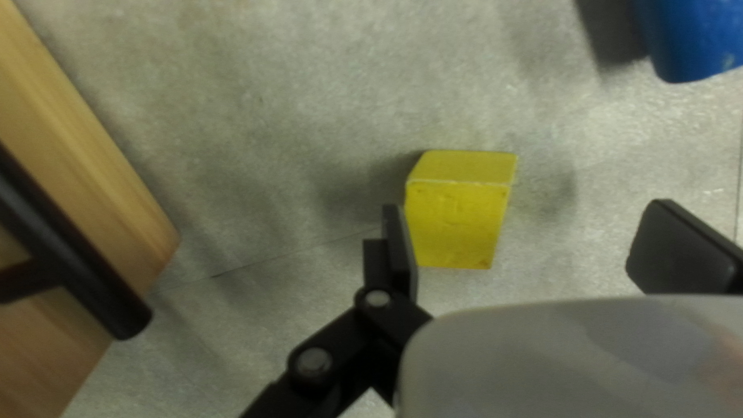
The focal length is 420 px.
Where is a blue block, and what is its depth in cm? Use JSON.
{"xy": [692, 39], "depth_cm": 11.7}
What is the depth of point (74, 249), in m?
0.11
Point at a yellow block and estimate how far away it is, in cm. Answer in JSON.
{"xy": [454, 224], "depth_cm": 15.5}
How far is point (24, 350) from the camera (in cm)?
12.0
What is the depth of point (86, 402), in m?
0.28
